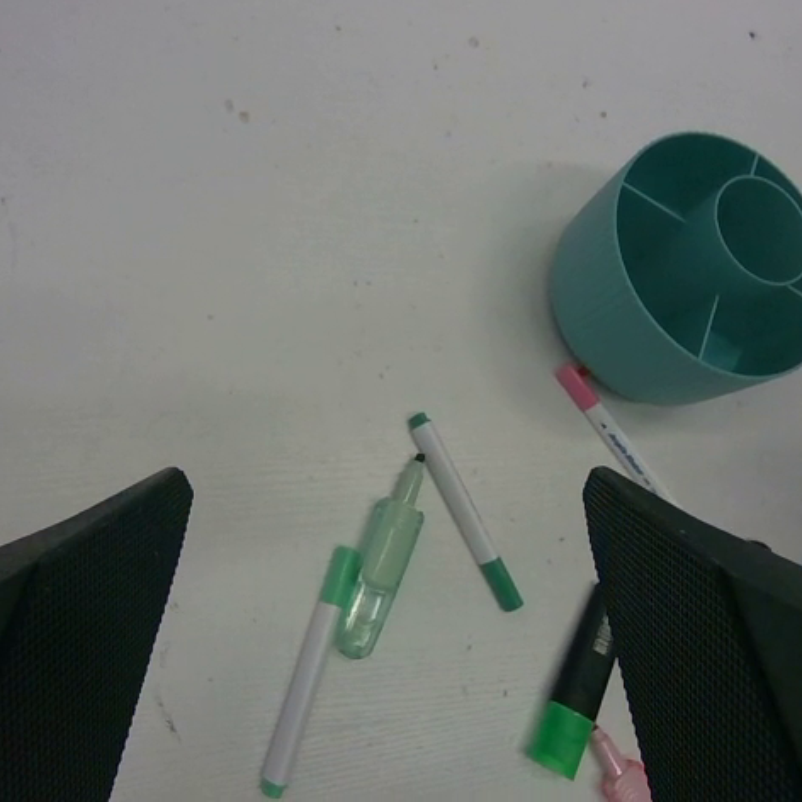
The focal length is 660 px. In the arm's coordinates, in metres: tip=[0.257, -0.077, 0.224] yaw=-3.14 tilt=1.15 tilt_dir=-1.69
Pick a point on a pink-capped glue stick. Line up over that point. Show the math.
Pink-capped glue stick: at (614, 760)
Going straight down, the gripper lands at: (284, 561)
Gap right in the image ≈ 0.188 m
Gap up in the image ≈ -0.106 m
Image right, in the arm's axes = (cos(yaw), sin(yaw)) = (cos(-3.14), sin(-3.14)) = (-1.000, -0.002)
Image up, in the arm's axes = (-sin(yaw), cos(yaw)) = (0.002, -1.000)
Move = gap right × image right + gap up × image up = 0.188 × (-1.000, -0.002) + (-0.106) × (0.002, -1.000) = (-0.188, 0.106) m
New position = tip + move = (0.257, -0.077) + (-0.188, 0.106) = (0.069, 0.029) m
Distance to move = √((-0.188)² + 0.106²) = 0.216 m
Already lined up (within 0.02 m)? 0.216 ≥ 0.02, so no
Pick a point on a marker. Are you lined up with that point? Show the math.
Marker: at (440, 466)
Going straight down, the gripper lands at: (284, 561)
Gap right in the image ≈ 0.085 m
Gap up in the image ≈ 0.054 m
Image right, in the arm's axes = (cos(yaw), sin(yaw)) = (cos(-3.14), sin(-3.14)) = (-1.000, -0.002)
Image up, in the arm's axes = (-sin(yaw), cos(yaw)) = (0.002, -1.000)
Move = gap right × image right + gap up × image up = 0.085 × (-1.000, -0.002) + 0.054 × (0.002, -1.000) = (-0.085, -0.054) m
New position = tip + move = (0.257, -0.077) + (-0.085, -0.054) = (0.172, -0.131) m
Distance to move = √((-0.085)² + (-0.054)²) = 0.101 m
Lined up (within 0.02 m)? 0.101 ≥ 0.02, so no
